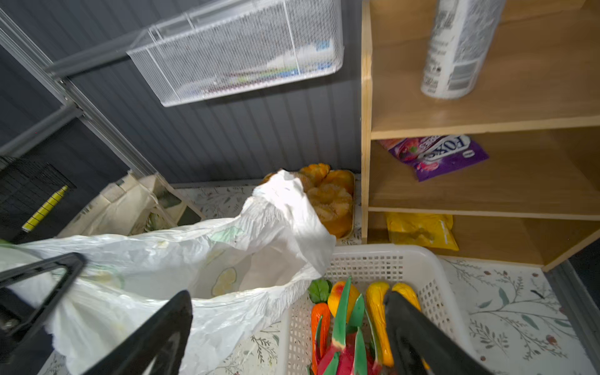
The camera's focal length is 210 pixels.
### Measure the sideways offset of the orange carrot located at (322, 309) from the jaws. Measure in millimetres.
Right 66 mm

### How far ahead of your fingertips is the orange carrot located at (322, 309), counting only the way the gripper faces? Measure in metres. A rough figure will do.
0.20 m

